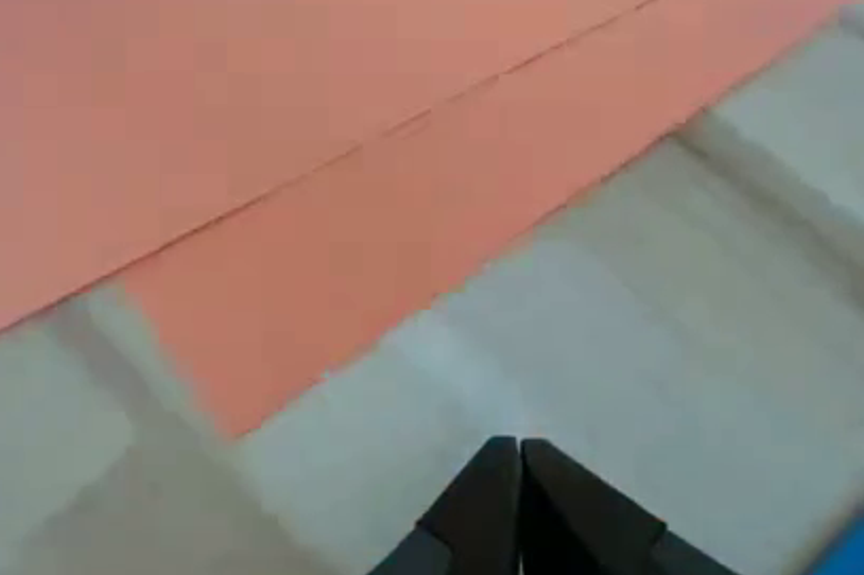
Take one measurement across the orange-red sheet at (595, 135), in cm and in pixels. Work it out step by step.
Actual size ≈ 16.7 cm
Opposite edges: (175, 356), (833, 11)
Apparent size = √((833 − 175)² + (356 − 11)²) = 743 px
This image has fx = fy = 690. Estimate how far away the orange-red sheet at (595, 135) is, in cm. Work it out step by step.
Depth = focal length × actual size / apparent size = 690 × 16.7 / 743 = 15.5 cm
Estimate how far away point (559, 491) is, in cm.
8.3
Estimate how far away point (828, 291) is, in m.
0.141
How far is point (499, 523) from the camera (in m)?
0.075
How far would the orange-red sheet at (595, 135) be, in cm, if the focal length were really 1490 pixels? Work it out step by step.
Depth = focal length × actual size / apparent size = 1490 × 16.7 / 743 = 33.5 cm
